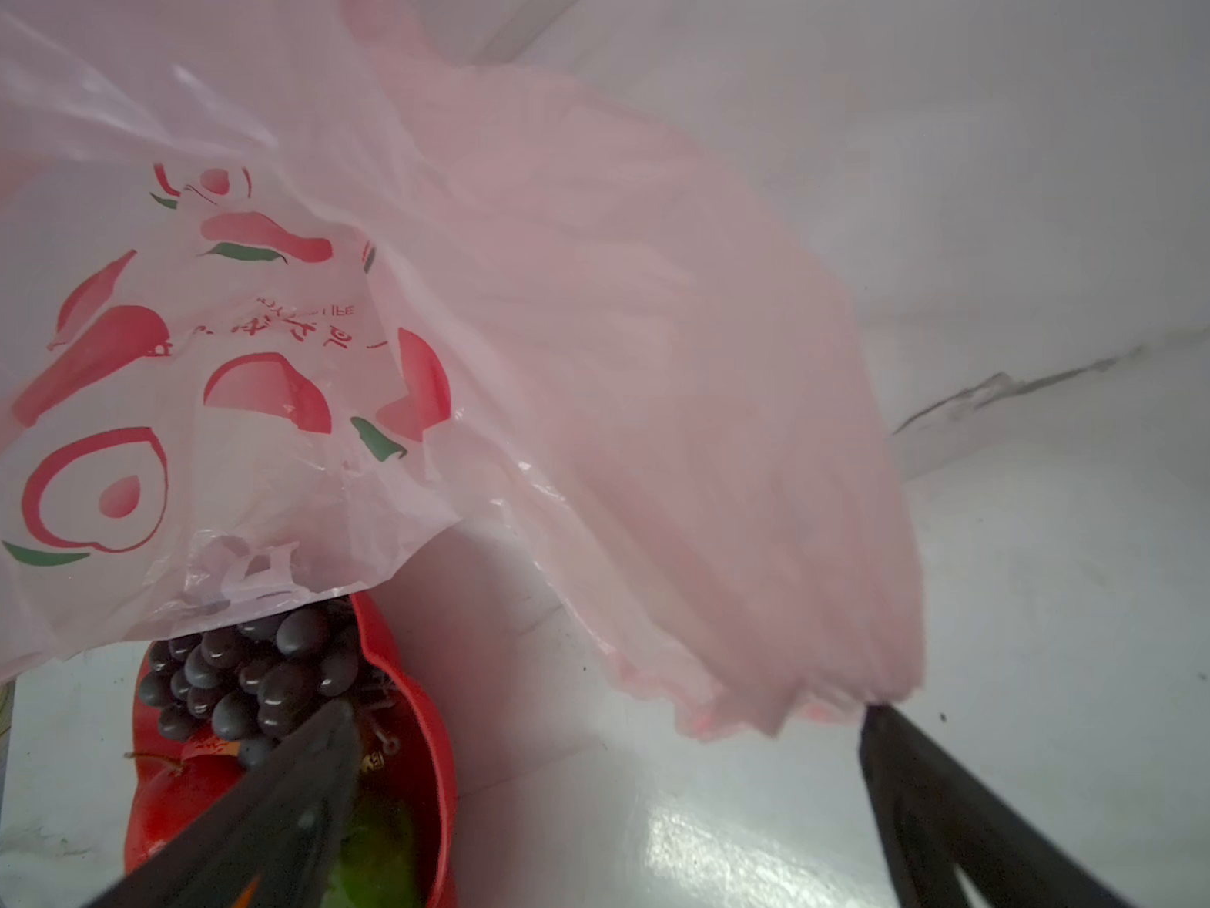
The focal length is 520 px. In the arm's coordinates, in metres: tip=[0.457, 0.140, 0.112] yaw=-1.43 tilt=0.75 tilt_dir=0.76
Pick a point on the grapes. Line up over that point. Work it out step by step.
Grapes: pixel (244, 680)
Going straight down, the gripper lands at: (742, 633)
Error right in the image ≈ -0.186 m
Error up in the image ≈ -0.025 m
Image right, in the arm's axes = (cos(yaw), sin(yaw)) = (cos(-1.43), sin(-1.43)) = (0.140, -0.990)
Image up, in the arm's axes = (-sin(yaw), cos(yaw)) = (0.990, 0.140)
Move = error right × image right + error up × image up = -0.186 × (0.140, -0.990) + (-0.025) × (0.990, 0.140) = (-0.051, 0.181) m
Target = tip + move = (0.457, 0.140) + (-0.051, 0.181) = (0.406, 0.321) m
Distance to move = √((-0.051)² + 0.181²) = 0.188 m
Lined up before the move (within 0.02 m)? 0.188 ≥ 0.02, so no
